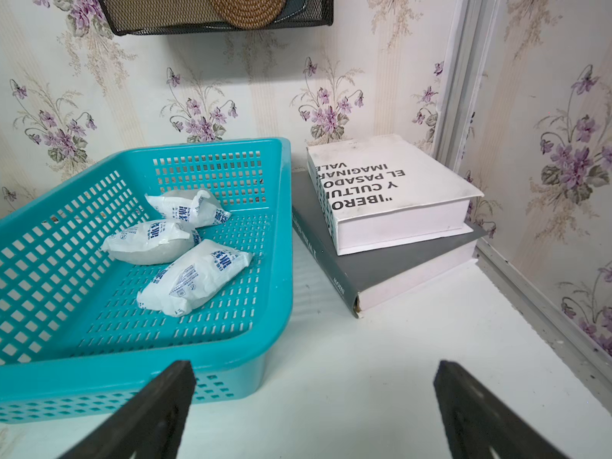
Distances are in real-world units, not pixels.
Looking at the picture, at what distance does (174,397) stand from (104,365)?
0.073 meters

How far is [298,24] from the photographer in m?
0.318

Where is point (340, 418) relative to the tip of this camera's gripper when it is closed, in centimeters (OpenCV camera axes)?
(2.3, 7.8, 9.2)

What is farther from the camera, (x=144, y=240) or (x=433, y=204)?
(x=144, y=240)

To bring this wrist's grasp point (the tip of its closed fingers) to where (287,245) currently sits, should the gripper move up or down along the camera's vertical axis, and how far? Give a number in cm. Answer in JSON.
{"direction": "up", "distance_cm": 4.0}

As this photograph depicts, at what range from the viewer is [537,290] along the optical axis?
0.346 meters

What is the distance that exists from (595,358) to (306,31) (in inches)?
20.41

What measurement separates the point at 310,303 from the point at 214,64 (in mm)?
377

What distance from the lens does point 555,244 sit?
321 mm

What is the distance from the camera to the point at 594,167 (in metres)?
0.273

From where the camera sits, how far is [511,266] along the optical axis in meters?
0.376

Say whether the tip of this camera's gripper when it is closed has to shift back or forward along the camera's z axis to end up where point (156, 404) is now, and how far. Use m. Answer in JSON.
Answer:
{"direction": "back", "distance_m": 0.018}

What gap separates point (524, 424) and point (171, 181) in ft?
1.477

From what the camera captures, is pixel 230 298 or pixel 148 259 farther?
pixel 148 259

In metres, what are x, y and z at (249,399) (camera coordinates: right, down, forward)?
(-0.043, 0.123, 0.200)

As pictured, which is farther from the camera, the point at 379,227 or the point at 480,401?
the point at 379,227

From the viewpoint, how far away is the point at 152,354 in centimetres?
13.2

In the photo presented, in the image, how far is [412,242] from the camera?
0.928 ft

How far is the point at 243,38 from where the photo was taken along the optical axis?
39.5cm

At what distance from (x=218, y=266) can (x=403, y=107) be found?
16.16 inches

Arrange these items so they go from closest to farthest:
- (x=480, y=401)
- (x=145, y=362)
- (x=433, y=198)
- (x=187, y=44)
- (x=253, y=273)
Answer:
(x=480, y=401)
(x=145, y=362)
(x=433, y=198)
(x=253, y=273)
(x=187, y=44)

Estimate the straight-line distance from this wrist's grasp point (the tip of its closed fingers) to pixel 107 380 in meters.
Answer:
0.103

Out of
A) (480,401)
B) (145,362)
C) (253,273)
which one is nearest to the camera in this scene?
(480,401)

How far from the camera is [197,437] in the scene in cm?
18.5

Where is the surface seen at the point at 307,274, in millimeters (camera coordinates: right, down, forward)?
(2, 50, 308)

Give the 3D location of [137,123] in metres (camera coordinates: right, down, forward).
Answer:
(-0.285, -0.168, 0.439)

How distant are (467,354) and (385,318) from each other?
0.072m
